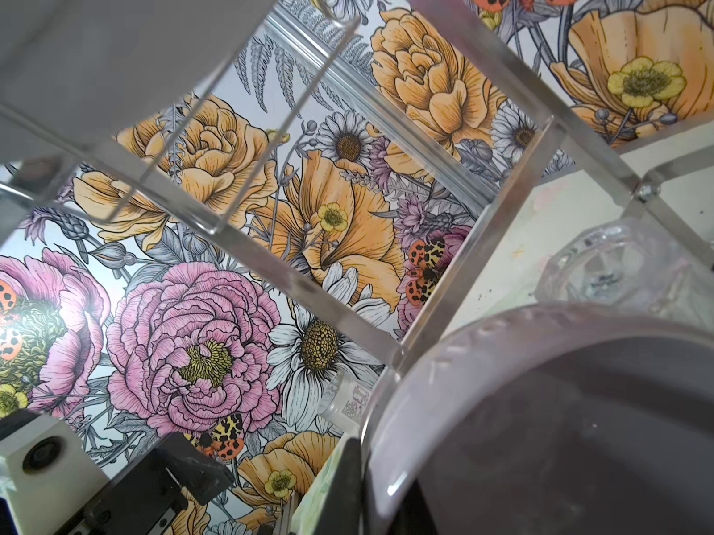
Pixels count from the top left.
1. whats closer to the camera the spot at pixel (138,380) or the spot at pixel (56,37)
the spot at pixel (56,37)
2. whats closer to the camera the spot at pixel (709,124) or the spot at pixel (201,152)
the spot at pixel (709,124)
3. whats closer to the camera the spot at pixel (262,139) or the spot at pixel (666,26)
the spot at pixel (666,26)
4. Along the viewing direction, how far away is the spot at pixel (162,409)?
23.9 inches
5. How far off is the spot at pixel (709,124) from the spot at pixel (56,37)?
16.9 inches
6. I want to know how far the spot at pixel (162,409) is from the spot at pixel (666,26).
34.7 inches
